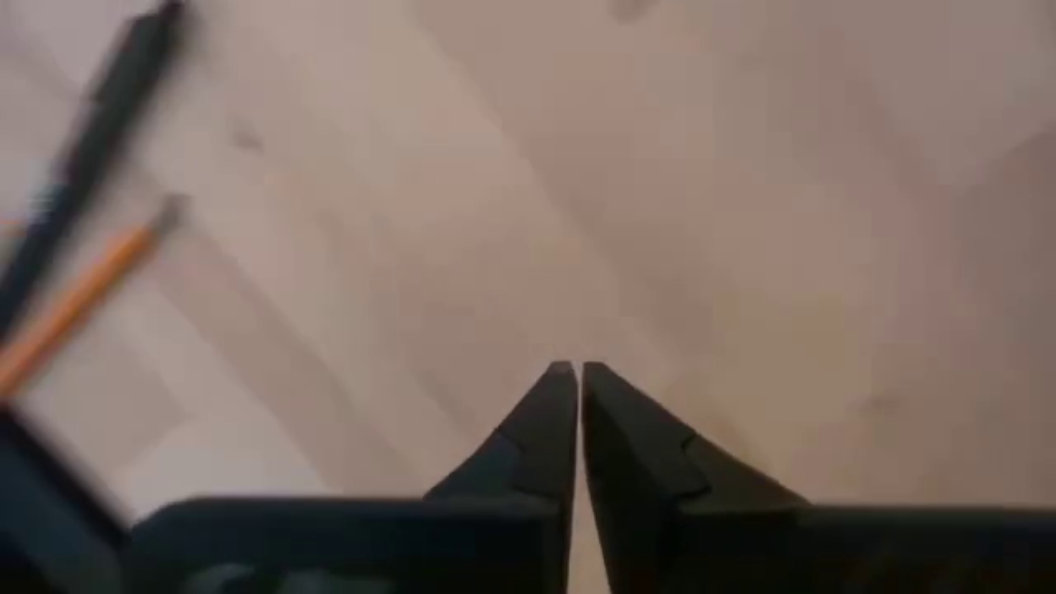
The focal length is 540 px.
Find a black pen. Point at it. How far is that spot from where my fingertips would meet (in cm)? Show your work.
Where the fingertips would meet: pixel (577, 387), depth ≈ 10.9 cm
Black pen: pixel (141, 58), depth ≈ 15.9 cm
Ahead = object depth − fingertip depth = 15.9 − 10.9 = 5.0 cm
Right of the fingertips ≈ -12.5 cm
Down from the fingertips ≈ -8.9 cm
Total distance = √(ahead² + right² + down²) = √(5.0² + (-12.5)² + (-8.9)²) = 16.1 cm
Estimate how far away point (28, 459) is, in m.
0.181
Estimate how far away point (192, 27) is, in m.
0.158
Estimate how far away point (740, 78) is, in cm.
15.6
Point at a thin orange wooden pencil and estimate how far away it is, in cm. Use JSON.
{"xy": [38, 340], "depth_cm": 17.4}
